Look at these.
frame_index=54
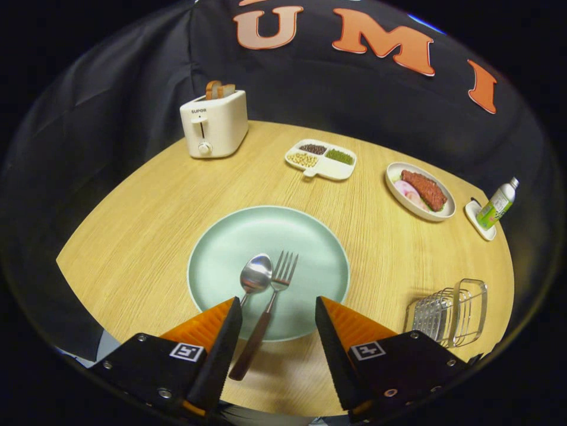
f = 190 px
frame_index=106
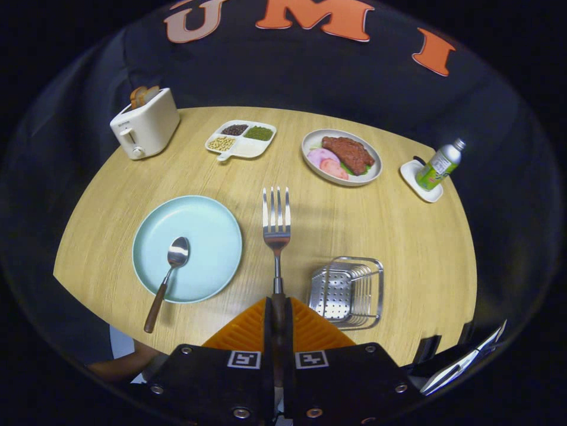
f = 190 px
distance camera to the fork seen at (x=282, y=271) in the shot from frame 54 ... 10.0 inches
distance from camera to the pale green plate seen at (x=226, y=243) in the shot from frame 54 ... 10.9 inches
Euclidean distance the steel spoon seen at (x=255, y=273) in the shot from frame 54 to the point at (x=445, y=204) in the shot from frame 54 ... 18.5 inches
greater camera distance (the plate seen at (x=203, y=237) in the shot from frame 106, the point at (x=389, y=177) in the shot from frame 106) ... the point at (x=389, y=177) in the shot from frame 106
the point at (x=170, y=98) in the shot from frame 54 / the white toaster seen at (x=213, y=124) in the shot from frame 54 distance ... 25.4 inches
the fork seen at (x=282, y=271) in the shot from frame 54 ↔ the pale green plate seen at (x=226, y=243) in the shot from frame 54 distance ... 3.7 inches
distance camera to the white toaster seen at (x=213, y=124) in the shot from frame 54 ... 14.8 inches
